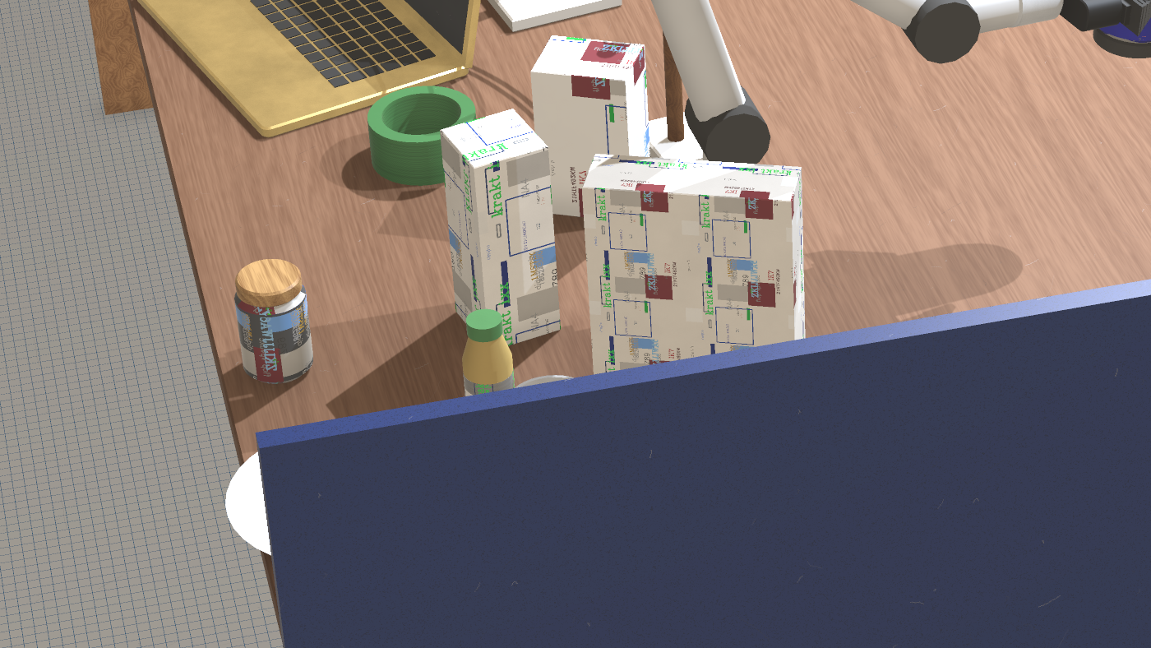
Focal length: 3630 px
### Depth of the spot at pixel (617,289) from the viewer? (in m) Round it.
3.1 metres.

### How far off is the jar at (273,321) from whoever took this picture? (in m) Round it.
3.1 metres.

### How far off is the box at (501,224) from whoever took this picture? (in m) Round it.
3.1 metres.

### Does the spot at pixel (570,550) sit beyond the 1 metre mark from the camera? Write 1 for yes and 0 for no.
1

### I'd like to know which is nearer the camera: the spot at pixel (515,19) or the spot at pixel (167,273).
The spot at pixel (515,19).

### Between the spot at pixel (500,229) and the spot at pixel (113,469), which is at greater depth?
The spot at pixel (113,469).

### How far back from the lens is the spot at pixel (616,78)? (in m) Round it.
3.3 metres.

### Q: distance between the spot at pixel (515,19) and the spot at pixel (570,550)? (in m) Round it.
1.0 metres.

